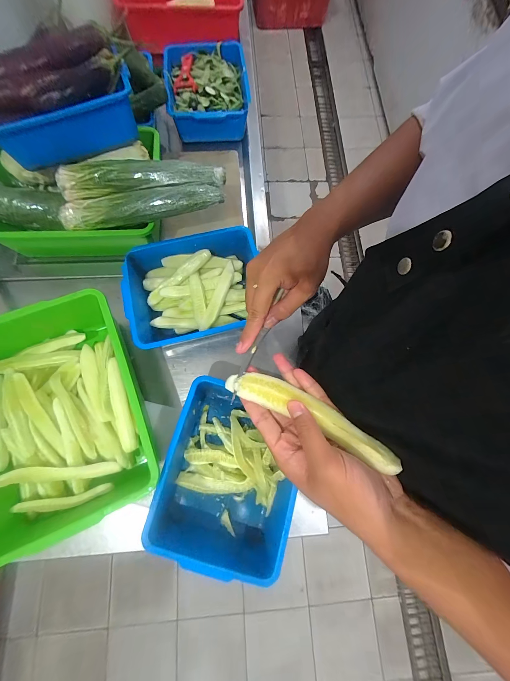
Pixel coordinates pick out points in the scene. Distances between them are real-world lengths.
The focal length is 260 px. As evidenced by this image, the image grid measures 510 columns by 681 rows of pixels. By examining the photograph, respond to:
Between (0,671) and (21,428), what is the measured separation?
157.3 centimetres

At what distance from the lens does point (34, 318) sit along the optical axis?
0.49 metres

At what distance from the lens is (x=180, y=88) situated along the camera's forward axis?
701mm

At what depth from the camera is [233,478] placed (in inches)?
20.48

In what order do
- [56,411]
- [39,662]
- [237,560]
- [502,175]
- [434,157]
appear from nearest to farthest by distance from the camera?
[502,175] → [434,157] → [237,560] → [56,411] → [39,662]

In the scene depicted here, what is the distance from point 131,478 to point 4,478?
213mm

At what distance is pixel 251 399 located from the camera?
0.29m

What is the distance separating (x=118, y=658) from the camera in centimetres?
117.2

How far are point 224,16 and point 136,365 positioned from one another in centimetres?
109.0

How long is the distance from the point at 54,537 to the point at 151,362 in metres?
0.33

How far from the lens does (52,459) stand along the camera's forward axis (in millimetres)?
482

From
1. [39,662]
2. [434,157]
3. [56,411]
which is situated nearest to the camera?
[434,157]

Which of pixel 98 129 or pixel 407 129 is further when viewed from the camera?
pixel 98 129

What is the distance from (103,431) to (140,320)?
0.786ft

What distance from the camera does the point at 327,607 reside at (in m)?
1.34

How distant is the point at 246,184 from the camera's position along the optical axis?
786 millimetres

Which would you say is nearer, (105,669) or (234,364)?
(234,364)

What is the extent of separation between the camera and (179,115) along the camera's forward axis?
2.175ft

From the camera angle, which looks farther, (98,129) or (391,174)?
(98,129)

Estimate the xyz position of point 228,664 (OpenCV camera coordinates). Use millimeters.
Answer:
(-122, 1458, 1214)

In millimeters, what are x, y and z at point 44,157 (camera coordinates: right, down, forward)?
(-440, -381, 507)

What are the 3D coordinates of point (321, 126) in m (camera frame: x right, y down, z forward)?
(0.529, -1.713, 2.004)

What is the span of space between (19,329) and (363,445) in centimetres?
63.5
